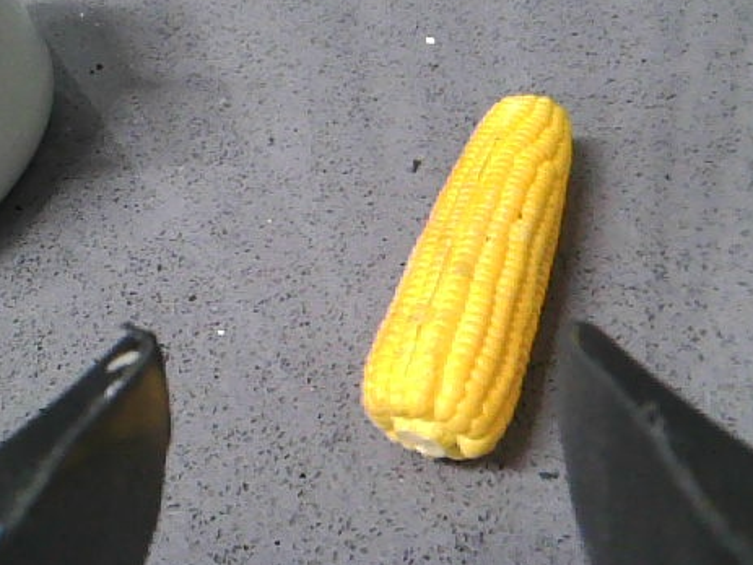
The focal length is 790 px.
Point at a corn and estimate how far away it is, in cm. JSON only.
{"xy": [446, 362], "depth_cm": 25.3}
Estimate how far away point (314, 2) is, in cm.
49.5
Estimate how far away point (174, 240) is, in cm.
37.7
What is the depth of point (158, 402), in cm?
11.0
